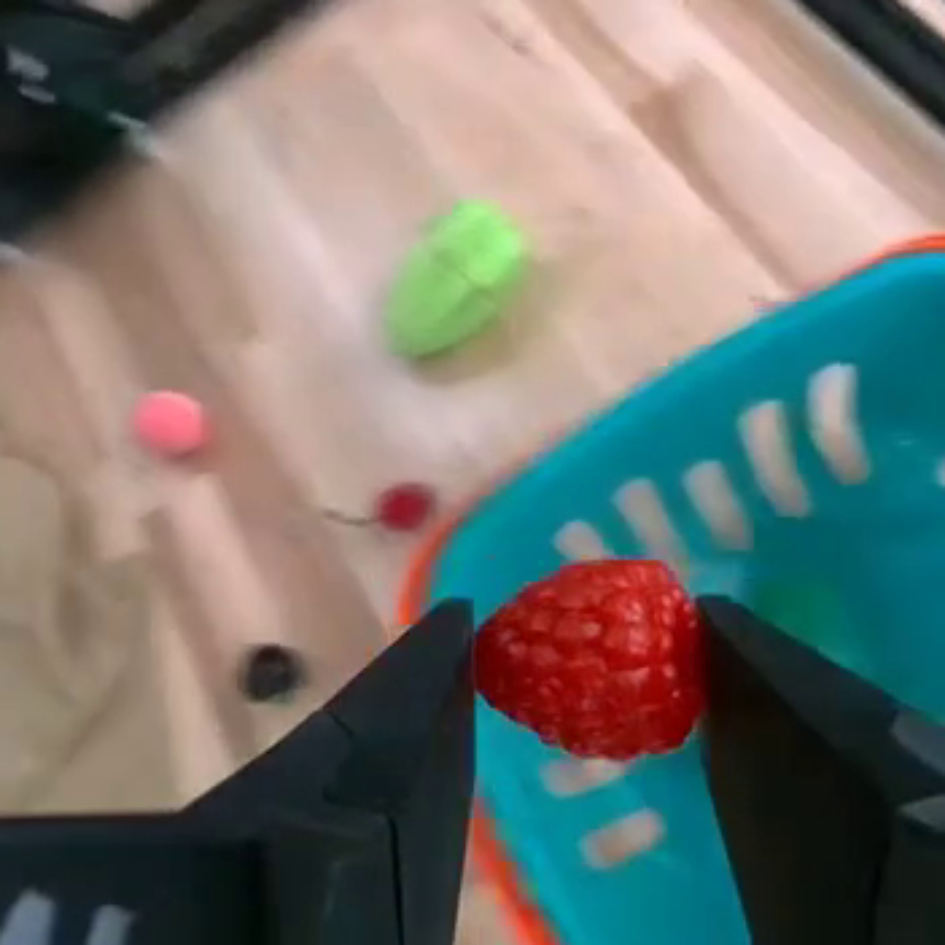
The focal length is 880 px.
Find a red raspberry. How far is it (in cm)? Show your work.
Location: (593, 655)
Endpoints: (589, 561), (589, 757)
Span in pixels = 757 − 561 = 196 px
Physical span ≈ 2.2 cm
Depth = focal length × physical span / span in pixels = 880 × 2.2 / 196 = 9.9 cm
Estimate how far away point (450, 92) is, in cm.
45.8
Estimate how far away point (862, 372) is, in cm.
30.1
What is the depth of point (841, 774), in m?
0.065
